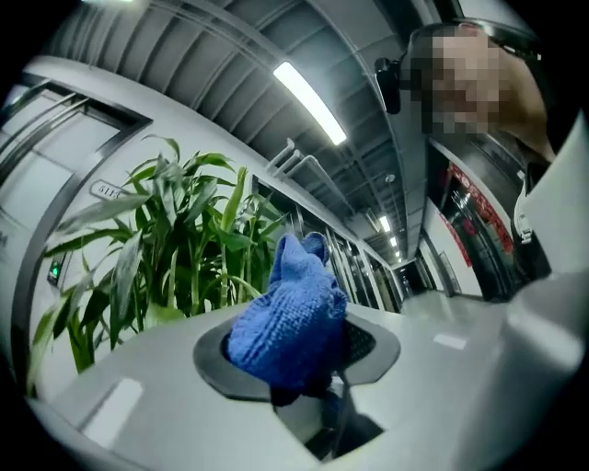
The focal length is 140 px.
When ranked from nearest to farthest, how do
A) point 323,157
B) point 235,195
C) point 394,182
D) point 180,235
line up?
point 180,235, point 235,195, point 323,157, point 394,182

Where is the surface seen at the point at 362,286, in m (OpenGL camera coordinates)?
(1.411, -1.109, -2.546)

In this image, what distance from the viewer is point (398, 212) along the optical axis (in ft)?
11.787

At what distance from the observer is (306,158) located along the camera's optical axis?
1.679m

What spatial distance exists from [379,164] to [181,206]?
301.0cm

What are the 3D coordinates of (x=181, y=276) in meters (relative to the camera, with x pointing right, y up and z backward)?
(-0.234, -0.093, -0.239)

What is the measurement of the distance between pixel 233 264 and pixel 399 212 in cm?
472.9

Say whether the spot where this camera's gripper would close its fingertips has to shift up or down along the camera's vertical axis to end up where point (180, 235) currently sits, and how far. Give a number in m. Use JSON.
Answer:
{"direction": "up", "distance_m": 0.047}

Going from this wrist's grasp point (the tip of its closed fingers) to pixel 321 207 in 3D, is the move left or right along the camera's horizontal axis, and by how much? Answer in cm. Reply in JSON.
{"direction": "right", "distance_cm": 57.7}

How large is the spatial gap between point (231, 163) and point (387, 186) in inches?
122.70

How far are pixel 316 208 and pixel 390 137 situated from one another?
1824mm

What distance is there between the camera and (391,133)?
1.473 m

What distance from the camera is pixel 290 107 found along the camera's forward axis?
4.657 feet

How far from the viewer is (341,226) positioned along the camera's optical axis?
321.1cm

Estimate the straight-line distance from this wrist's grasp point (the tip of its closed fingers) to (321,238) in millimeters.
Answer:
55

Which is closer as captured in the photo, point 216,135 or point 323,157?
point 216,135

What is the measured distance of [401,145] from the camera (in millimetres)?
1593

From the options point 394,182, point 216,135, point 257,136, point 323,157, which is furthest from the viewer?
point 394,182

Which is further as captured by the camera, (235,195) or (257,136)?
(257,136)

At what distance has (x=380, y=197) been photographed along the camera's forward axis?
9.646 feet

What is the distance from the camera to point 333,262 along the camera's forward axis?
203.5cm

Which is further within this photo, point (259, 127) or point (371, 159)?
point (371, 159)

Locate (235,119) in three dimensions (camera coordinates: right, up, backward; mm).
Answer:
(-758, 1492, -1443)

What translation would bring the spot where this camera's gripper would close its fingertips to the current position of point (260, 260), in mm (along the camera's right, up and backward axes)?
(-104, -33, -296)

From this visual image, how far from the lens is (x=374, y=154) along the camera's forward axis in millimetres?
2054

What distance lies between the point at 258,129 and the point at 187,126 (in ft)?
2.983

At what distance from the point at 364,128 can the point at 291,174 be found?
1373 millimetres
